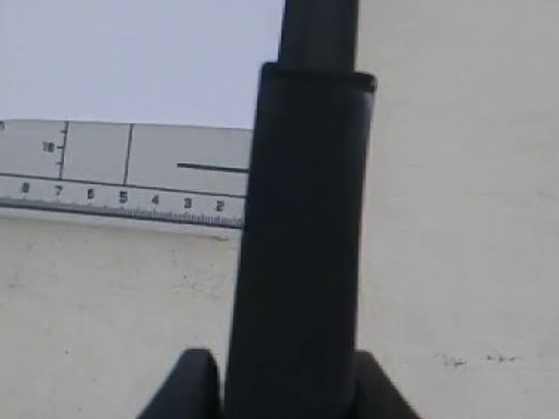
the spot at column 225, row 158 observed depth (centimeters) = 22.9
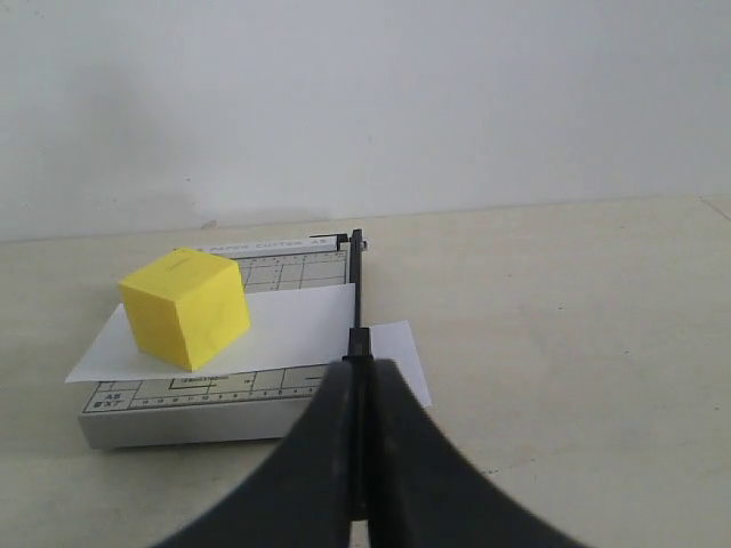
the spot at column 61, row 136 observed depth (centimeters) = 66.8
